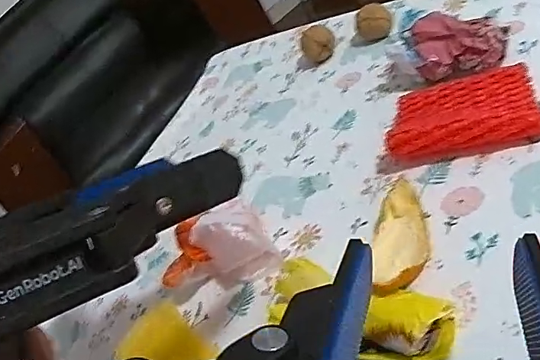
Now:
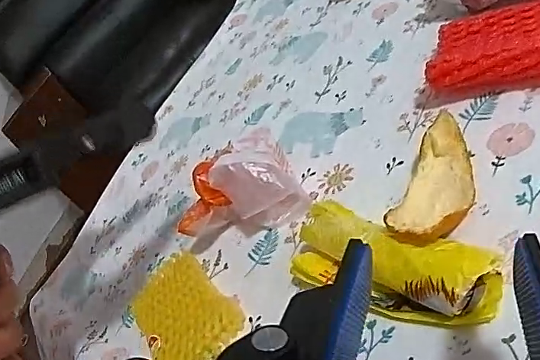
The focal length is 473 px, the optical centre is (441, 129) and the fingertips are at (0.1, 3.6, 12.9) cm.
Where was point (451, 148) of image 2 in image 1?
[409, 210]
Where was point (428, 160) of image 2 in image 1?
[389, 220]
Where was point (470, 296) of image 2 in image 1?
[427, 339]
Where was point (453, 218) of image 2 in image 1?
[410, 272]
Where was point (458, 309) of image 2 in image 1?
[417, 350]
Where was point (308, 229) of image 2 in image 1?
[282, 283]
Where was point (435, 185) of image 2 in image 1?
[395, 243]
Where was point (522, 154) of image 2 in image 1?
[472, 214]
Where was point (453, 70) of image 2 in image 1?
[410, 139]
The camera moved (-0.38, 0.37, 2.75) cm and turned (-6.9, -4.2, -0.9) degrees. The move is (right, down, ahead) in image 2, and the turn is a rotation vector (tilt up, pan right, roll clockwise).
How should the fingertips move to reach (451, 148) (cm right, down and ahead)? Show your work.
Same point in image 1: (409, 210)
Lens distortion: small
Corrected for the turn = (409, 210) rotated by (6.9, 4.2, 0.9) degrees = (443, 152)
Disparity in x = 443 - 451 = -8 px, too small to triangulate
Depth ~ 21.6 cm
Right of the camera = (x - centre x) * depth / focal length = (451 - 441) * 21.6 / 473 = 0.5 cm
Down from the camera = (y - centre y) * depth / focal length = (148 - 129) * 21.6 / 473 = 0.9 cm
Offset = (right, down, depth) - fingertips = (0.5, 0.9, 21.6) - (0.1, 3.6, 12.9) = (0.4, -2.7, 8.7) cm
Would the fingertips close on that exact spot? no
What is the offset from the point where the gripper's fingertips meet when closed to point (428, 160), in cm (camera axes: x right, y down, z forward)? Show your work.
Same point in image 1: (389, 220)
Lens distortion: small
Corrected for the turn = (389, 220) rotated by (6.9, 4.2, 0.9) degrees = (423, 161)
Disparity in x = 423 - 428 = -5 px, too small to triangulate
Depth ~ 21.6 cm
Right of the camera = (x - centre x) * depth / focal length = (428 - 441) * 21.6 / 473 = -0.6 cm
Down from the camera = (y - centre y) * depth / focal length = (160 - 129) * 21.6 / 473 = 1.4 cm
Offset = (right, down, depth) - fingertips = (-0.6, 1.4, 21.6) - (0.1, 3.6, 12.9) = (-0.7, -2.2, 8.7) cm
Would the fingertips close on that exact spot? no
